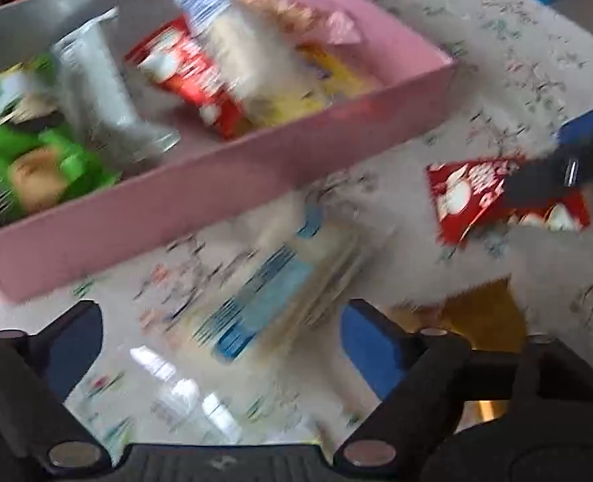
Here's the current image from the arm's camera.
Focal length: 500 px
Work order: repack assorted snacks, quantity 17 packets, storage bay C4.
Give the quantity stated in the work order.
17 packets

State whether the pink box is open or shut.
Open

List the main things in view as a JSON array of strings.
["pink box", "floral cloth", "clear packet with a blue and white label", "red packets", "silver packet", "green packaging", "gold wrapper", "black gripper with blue pads"]

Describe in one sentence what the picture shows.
A gripper with blue pads is held over a floral-patterned cloth scattered with wrapped snacks, beside a pink box holding more packets.

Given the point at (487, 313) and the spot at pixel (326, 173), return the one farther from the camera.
I'd go with the spot at pixel (326, 173).

